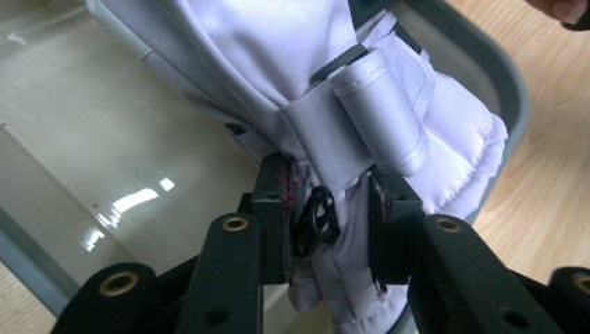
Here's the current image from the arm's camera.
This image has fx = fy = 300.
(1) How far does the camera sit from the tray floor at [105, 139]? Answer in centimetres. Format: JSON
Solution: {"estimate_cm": 17.4}
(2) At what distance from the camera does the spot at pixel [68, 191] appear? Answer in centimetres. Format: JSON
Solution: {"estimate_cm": 15.9}
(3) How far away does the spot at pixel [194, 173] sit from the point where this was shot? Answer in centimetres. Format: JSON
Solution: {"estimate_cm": 17.9}
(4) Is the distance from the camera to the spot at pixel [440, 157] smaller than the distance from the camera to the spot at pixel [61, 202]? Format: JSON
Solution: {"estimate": true}
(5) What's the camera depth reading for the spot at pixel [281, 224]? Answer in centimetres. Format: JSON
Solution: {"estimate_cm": 7.7}
